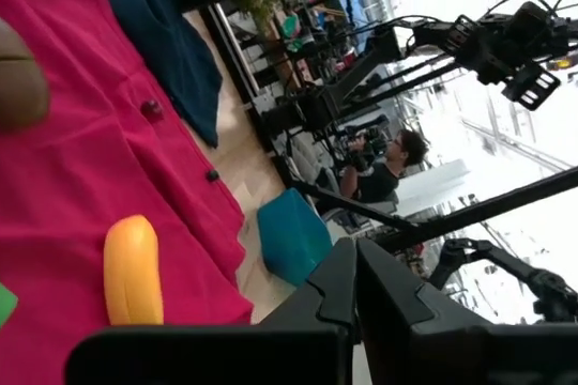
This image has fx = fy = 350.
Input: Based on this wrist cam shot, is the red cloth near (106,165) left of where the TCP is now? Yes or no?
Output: yes
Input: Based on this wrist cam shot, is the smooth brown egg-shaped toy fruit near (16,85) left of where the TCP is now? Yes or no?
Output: yes
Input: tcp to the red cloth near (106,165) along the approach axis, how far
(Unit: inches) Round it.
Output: 6 in
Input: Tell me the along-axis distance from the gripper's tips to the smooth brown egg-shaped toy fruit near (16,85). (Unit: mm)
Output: 94 mm
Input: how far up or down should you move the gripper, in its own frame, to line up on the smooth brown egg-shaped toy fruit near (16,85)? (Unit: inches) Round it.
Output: up: 2 in
